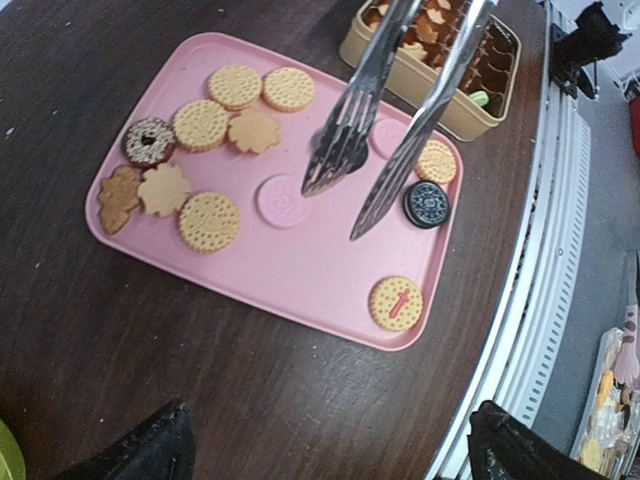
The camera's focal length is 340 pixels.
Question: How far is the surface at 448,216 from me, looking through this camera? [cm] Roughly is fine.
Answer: 31 centimeters or so.

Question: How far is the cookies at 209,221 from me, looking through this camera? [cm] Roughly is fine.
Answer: 25 centimeters or so.

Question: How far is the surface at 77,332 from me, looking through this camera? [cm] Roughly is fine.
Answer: 22 centimeters or so.

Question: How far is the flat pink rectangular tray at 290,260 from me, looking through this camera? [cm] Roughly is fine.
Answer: 27 centimeters or so.

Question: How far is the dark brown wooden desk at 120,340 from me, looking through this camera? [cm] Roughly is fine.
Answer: 23 centimeters or so.

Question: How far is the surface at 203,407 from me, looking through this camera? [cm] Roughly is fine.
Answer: 24 centimeters or so.

